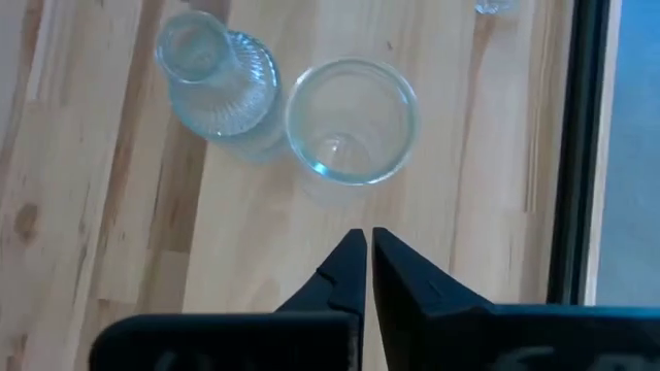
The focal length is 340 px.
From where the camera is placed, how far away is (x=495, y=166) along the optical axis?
0.305 meters

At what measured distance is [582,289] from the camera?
0.284 metres

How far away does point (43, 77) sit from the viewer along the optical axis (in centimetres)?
30.3

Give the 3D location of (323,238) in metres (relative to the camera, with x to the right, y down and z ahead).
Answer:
(-0.010, 0.041, 0.255)

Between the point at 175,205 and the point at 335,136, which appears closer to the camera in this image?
the point at 335,136

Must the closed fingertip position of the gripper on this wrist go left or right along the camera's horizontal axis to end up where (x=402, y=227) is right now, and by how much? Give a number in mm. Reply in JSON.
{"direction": "right", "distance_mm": 41}

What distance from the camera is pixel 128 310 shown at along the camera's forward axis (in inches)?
11.46

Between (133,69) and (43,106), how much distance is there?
0.286ft

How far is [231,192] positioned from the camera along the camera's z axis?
255mm

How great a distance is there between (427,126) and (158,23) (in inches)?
10.39

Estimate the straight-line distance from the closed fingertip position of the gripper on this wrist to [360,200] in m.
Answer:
0.149

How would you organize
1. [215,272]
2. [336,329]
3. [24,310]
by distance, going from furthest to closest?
[24,310], [215,272], [336,329]

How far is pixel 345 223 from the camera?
25.7 centimetres

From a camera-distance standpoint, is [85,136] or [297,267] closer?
[297,267]

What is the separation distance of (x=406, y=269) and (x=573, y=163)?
0.979 ft

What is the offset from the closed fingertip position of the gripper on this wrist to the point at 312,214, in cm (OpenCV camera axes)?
(-2.8, 0.4, 14.7)

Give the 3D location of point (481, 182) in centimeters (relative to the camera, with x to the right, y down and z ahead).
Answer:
(13.2, -0.2, 30.3)

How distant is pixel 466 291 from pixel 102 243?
12.94 inches

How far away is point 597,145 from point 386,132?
0.196m

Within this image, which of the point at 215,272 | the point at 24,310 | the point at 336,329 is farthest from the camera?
the point at 24,310

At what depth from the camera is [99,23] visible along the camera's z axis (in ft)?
1.008

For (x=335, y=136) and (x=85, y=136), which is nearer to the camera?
(x=335, y=136)

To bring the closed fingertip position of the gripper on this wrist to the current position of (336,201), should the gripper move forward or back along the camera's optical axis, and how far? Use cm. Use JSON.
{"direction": "forward", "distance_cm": 14.8}

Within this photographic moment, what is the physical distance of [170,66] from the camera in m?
0.134

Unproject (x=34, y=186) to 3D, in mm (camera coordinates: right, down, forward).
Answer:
(-271, 1, 296)

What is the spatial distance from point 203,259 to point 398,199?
155 mm

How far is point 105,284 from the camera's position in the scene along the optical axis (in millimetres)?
292
